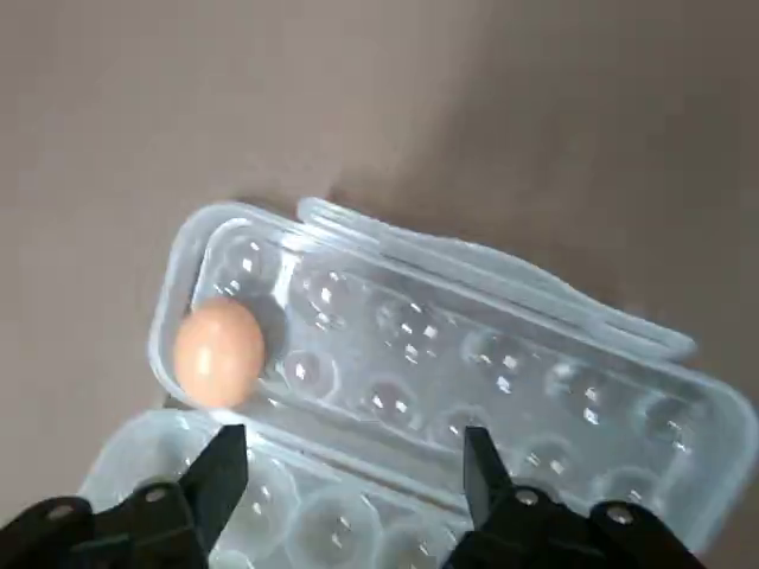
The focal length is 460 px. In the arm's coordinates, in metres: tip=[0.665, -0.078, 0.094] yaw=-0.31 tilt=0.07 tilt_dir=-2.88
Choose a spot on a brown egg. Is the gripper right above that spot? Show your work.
Brown egg: at (219, 355)
Going straight down, the gripper lands at: (380, 355)
Offset right in the image ~ -0.072 m
Offset up in the image ~ 0.011 m
Image right, in the arm's axes = (cos(yaw), sin(yaw)) = (cos(-0.31), sin(-0.31)) = (0.952, -0.305)
Image up, in the arm's axes = (-sin(yaw), cos(yaw)) = (0.305, 0.952)
Move = offset right * image right + offset up * image up = -0.072 * (0.952, -0.305) + 0.011 * (0.305, 0.952) = (-0.065, 0.032) m
New position = tip + move = (0.665, -0.078) + (-0.065, 0.032) = (0.600, -0.046) m
Distance to move = sqrt((-0.065)**2 + 0.032**2) = 0.072 m
Lined up (within 0.02 m)? 0.072 >= 0.02, so no
